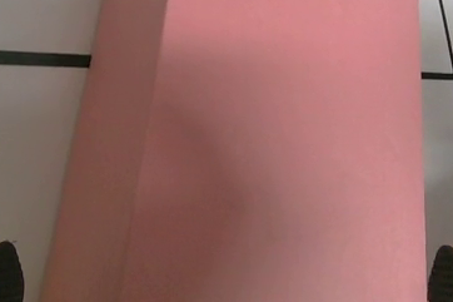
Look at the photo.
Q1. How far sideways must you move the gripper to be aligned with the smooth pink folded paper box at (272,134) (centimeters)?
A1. 1.2 centimeters right

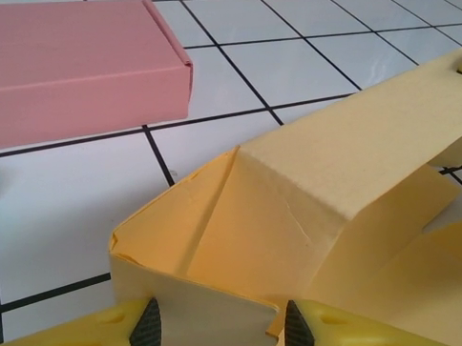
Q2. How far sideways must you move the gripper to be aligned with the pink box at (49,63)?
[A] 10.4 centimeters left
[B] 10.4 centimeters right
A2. [A]

